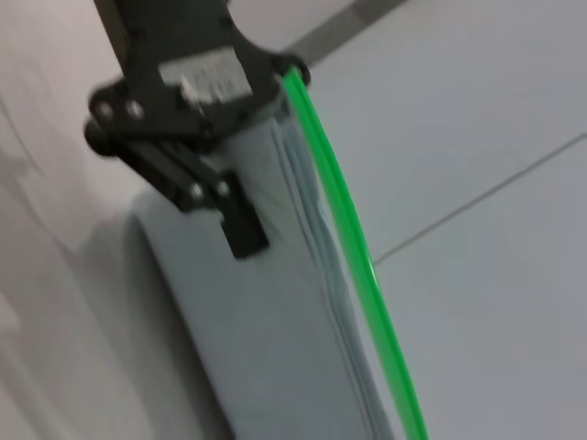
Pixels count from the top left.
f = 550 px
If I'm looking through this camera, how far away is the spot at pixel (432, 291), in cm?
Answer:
~66 cm
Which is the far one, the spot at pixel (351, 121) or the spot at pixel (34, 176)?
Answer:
the spot at pixel (351, 121)
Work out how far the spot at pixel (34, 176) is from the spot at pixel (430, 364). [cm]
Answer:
~50 cm
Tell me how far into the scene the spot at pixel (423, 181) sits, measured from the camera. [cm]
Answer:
~74 cm
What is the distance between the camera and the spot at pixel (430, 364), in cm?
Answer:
~62 cm
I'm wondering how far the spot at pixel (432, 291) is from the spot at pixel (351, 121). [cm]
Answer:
~31 cm
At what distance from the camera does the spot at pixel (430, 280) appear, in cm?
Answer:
~66 cm
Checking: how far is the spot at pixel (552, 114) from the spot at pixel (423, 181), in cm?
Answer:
~17 cm
